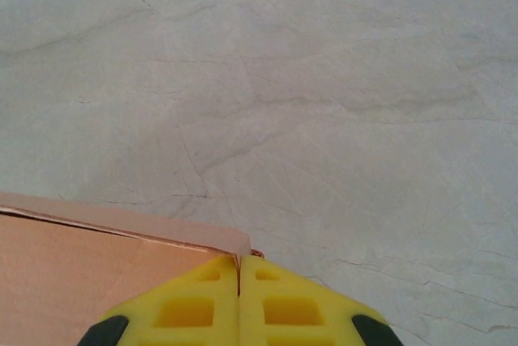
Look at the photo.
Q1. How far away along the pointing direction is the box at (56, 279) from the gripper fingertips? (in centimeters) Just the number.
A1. 1.0

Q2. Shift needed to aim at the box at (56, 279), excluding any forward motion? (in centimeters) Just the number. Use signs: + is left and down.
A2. [5.5, 1.2]

